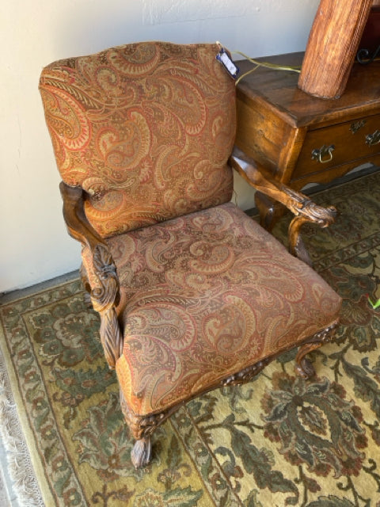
Q: Distance from the chair back cushion seen at (142,131) to the claw foot seen at (142,452)?
A: approximately 94 cm
Q: Distance from point (232,32) to the seat cushion seen at (209,304)?
A: approximately 102 cm
Q: Distance from point (170,204) to point (214,373)?
A: approximately 55 cm
